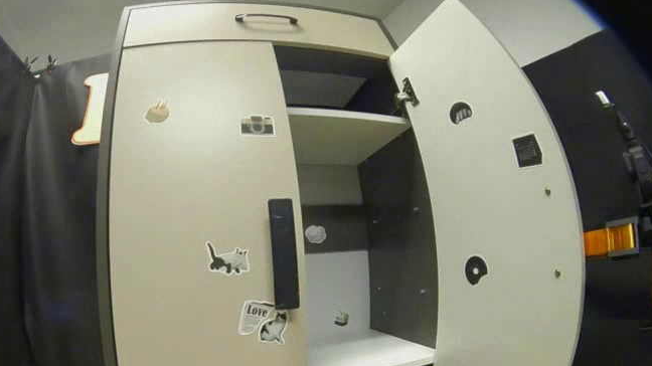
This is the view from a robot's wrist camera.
Point to a black vertical handle, then give the depth in millimeters. (Use 'NOT_FOUND' if it's out of view.) (283, 252), 355mm
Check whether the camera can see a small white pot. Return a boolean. False
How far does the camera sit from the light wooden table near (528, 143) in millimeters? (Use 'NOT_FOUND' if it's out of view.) NOT_FOUND
